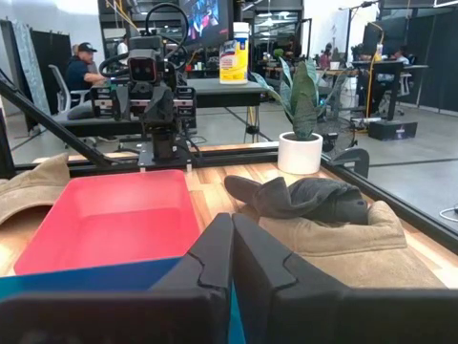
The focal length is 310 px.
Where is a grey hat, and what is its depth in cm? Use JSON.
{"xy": [322, 200], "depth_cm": 38.1}
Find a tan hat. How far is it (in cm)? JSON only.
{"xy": [32, 190], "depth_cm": 53.0}
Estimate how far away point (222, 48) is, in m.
1.091
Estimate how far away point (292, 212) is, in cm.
38.1
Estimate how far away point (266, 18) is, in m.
4.684
